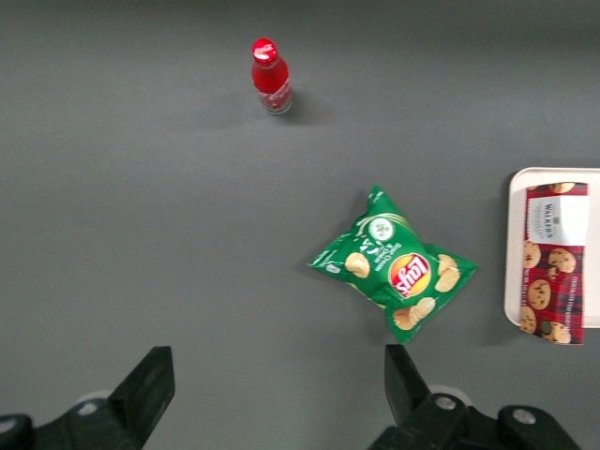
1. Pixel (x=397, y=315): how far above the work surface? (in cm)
5.3 centimetres
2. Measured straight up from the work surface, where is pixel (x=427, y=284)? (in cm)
7.4 centimetres
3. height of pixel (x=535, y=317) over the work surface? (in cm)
5.8 centimetres
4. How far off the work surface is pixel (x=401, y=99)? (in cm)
0.0 centimetres
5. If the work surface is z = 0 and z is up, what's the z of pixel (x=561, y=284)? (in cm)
9.2 centimetres
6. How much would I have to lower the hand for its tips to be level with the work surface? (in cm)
44.4 centimetres
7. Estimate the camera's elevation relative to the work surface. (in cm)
60.5 centimetres
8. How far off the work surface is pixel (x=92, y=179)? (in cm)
0.0 centimetres
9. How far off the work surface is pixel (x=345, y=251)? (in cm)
5.4 centimetres
